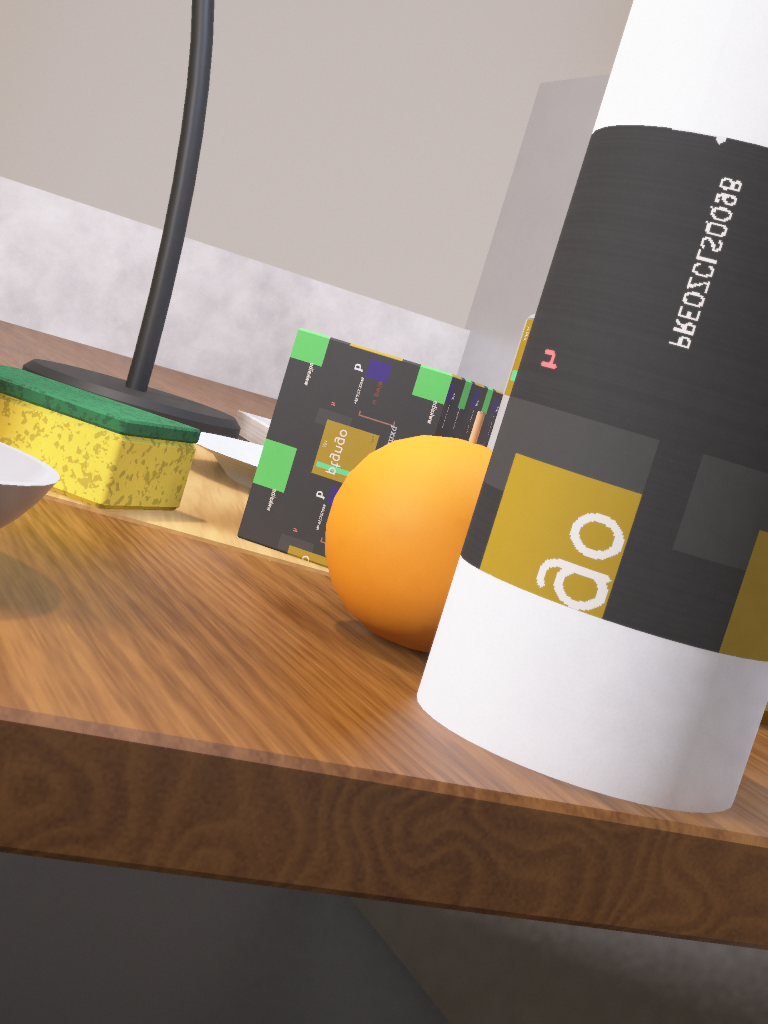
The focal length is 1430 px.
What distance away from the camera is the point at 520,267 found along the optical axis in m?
1.955

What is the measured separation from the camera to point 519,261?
6.436 feet

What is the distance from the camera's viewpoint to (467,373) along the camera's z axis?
2023mm

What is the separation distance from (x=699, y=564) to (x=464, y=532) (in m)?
0.095

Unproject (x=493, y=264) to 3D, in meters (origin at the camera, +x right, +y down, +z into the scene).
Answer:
(0.155, -0.351, 2.029)

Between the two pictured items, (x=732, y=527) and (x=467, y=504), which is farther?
(x=467, y=504)

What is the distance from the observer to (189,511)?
59.5 cm

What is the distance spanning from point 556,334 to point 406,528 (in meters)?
0.088

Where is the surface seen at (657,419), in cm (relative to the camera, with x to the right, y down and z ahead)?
(6.4, -2.2, 33.5)

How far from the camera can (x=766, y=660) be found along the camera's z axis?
0.354 m

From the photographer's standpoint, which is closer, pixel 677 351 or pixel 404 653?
pixel 677 351

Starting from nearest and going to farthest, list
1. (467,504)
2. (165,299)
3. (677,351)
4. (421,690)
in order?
(677,351) < (421,690) < (467,504) < (165,299)

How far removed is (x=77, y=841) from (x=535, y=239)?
1.733m

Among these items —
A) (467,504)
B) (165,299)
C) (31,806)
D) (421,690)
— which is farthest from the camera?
(165,299)

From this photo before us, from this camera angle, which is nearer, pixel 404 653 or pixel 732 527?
pixel 732 527

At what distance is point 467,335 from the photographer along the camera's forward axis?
6.711 feet

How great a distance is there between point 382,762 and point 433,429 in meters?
0.248

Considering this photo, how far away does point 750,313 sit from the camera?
330 mm

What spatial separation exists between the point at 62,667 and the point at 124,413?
252 mm

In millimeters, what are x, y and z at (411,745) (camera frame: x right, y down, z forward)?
(6, 54, 332)

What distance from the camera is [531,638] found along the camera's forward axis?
0.346m

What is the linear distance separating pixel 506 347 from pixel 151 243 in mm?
490

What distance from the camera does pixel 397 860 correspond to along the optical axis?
307mm
